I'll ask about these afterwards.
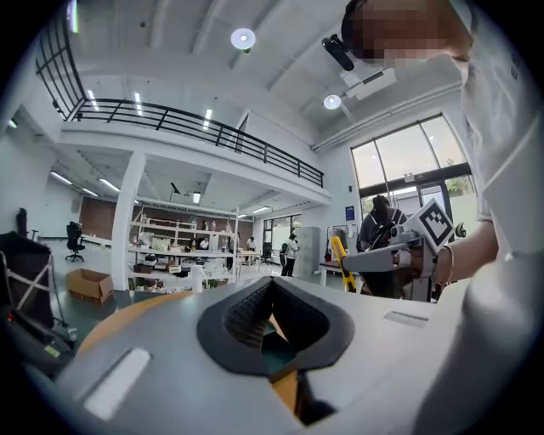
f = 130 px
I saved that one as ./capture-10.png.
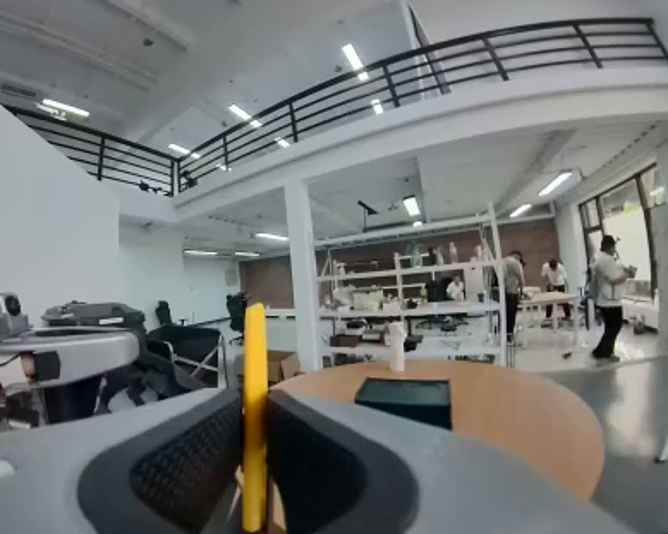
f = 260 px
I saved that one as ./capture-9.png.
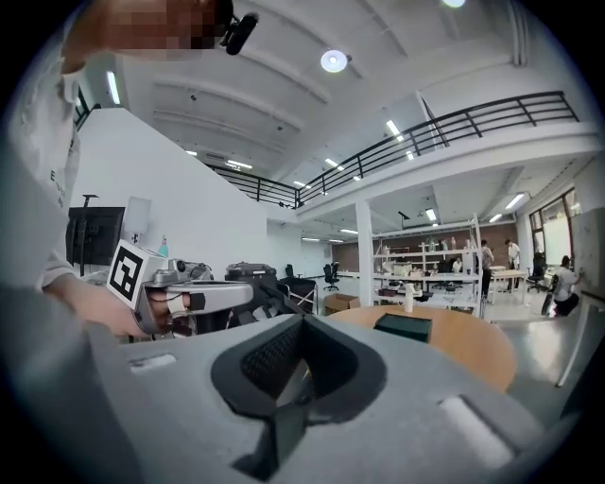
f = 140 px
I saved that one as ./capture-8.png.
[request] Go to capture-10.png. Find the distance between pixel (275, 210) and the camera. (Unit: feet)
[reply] 20.4 ft
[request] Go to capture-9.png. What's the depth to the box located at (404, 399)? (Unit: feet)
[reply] 2.2 ft
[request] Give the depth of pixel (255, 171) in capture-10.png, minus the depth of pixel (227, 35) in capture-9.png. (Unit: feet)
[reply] -1.8 ft
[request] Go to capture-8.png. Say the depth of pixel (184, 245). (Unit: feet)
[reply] 4.6 ft
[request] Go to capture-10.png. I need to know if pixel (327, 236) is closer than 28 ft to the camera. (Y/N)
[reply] Y
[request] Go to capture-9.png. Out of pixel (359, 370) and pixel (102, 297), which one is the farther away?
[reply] pixel (102, 297)
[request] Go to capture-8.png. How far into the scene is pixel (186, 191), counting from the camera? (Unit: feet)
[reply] 5.0 ft
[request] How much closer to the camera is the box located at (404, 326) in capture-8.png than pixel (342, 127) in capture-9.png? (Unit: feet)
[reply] 7.2 ft
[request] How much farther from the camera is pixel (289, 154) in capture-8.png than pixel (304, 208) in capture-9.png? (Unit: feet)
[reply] 7.2 ft
